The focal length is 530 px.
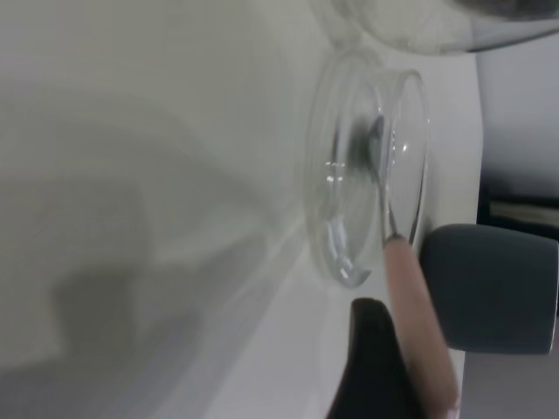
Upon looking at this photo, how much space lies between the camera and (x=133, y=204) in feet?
0.325

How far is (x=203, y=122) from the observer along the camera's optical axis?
4.63 inches

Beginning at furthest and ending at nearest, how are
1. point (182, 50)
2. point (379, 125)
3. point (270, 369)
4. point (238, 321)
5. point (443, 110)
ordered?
point (443, 110) → point (379, 125) → point (270, 369) → point (238, 321) → point (182, 50)

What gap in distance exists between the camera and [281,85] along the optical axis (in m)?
0.152

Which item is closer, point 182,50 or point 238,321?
point 182,50

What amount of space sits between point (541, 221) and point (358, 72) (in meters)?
1.249

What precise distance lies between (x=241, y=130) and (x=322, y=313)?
96mm

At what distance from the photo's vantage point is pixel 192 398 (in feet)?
0.406

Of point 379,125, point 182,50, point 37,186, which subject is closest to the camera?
point 37,186

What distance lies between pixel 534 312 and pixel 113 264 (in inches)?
12.67

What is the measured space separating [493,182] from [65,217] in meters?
1.262

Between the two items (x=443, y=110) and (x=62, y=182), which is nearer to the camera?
(x=62, y=182)

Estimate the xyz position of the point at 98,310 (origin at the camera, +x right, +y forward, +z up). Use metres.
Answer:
(-0.032, 0.093, -0.016)

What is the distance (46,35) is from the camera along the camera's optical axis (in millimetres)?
79

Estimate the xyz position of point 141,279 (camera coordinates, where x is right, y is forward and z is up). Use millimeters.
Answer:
(-28, 103, -12)

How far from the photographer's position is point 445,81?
1.516ft

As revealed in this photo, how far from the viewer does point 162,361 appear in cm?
11.2

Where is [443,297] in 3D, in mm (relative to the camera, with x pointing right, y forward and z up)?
(109, 371, -56)

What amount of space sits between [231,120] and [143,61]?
3.3cm

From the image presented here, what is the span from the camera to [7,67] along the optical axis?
7.5 cm

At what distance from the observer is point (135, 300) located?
0.102m

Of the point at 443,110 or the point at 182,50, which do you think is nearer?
the point at 182,50

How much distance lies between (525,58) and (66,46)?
2.497 feet
